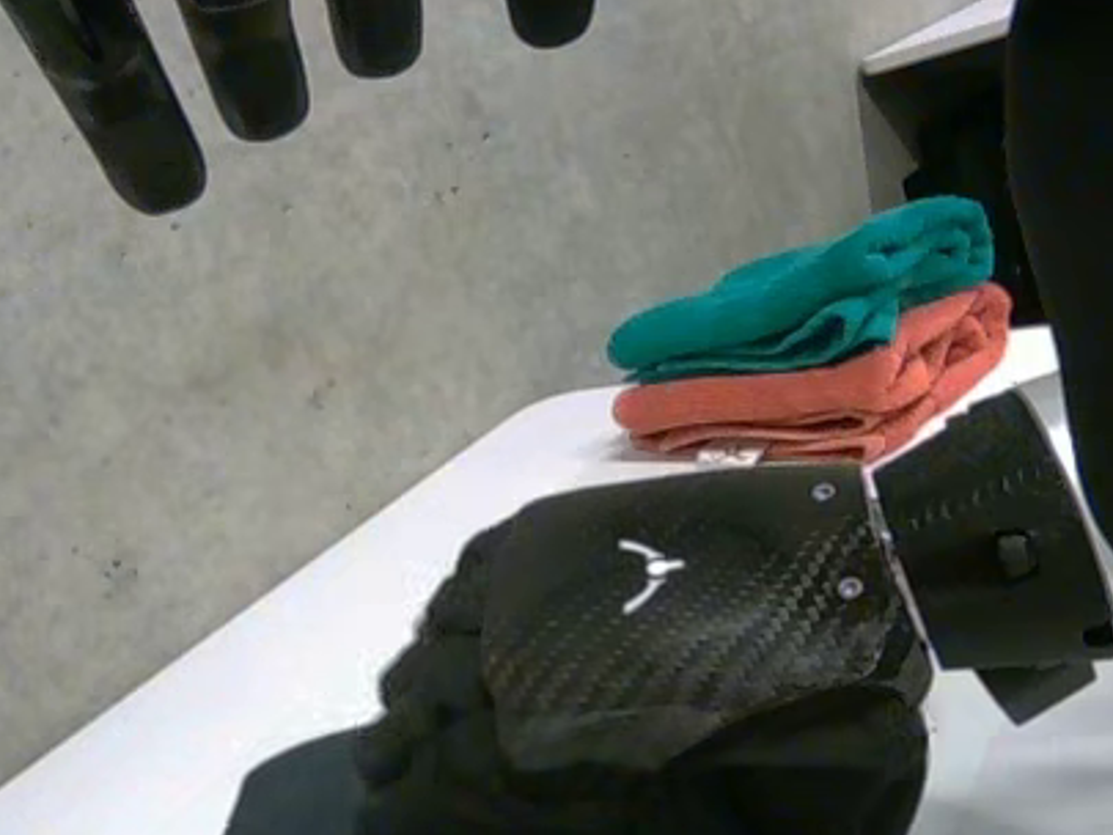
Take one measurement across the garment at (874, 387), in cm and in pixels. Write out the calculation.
Real span: about 23.2 cm
Opposite edges: (660, 451), (1003, 350)
Span in pixels = sqrt((1003 - 660)^2 + (451 - 350)^2) = 358 px
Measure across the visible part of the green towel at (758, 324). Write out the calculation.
Real span: about 24.4 cm
Opposite edges: (633, 372), (990, 237)
Span in pixels = sqrt((990 - 633)^2 + (372 - 237)^2) = 382 px
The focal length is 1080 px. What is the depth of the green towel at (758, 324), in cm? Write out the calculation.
Depth = focal length * real span / span in pixels = 1080 * 24.4 / 382 = 69.0 cm
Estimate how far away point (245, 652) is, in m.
0.696
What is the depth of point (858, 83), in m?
1.707
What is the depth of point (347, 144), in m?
0.878
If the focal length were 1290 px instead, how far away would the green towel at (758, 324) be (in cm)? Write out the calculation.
Depth = focal length * real span / span in pixels = 1290 * 24.4 / 382 = 82.4 cm
